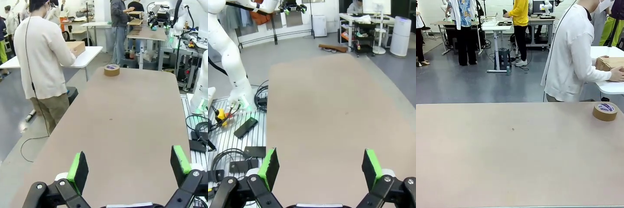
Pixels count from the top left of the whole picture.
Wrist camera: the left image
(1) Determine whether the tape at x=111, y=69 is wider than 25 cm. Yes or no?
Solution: no
